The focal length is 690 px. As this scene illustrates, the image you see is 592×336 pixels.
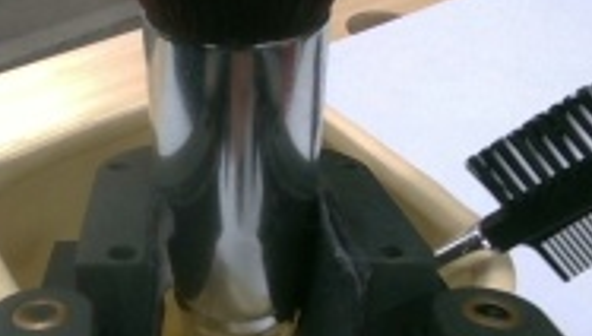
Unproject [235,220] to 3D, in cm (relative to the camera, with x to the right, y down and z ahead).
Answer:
(-0.8, 0.6, 8.4)

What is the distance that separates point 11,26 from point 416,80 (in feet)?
4.639

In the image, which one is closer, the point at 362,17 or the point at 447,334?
the point at 447,334

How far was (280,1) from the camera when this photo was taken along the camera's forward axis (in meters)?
0.071

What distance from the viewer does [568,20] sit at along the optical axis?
445 mm

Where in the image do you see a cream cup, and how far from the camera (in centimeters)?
[1, 210], 12.5 centimeters

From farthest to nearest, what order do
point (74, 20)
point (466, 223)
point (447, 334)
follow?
point (74, 20), point (466, 223), point (447, 334)

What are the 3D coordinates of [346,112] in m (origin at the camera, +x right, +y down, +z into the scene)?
(0.023, -0.027, 0.343)

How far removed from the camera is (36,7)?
1.577 metres

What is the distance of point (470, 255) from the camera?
4.03 inches

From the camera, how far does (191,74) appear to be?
7.5cm

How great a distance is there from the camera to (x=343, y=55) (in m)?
0.385

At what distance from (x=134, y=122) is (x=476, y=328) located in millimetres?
88

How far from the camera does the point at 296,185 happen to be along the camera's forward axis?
8.5cm

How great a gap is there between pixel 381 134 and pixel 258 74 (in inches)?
10.29

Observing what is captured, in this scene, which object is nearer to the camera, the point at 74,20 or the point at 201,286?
the point at 201,286

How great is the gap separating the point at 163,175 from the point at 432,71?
1.026 ft

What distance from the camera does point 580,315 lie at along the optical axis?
26.4cm
